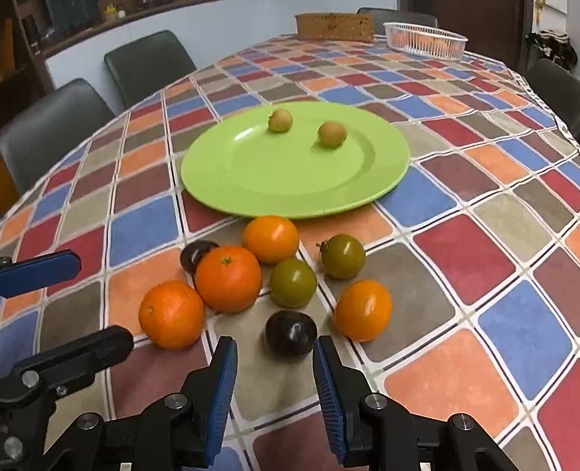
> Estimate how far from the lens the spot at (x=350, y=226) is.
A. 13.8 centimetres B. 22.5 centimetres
B
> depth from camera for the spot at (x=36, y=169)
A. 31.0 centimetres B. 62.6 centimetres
B
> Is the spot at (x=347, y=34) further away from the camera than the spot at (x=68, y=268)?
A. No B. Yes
B
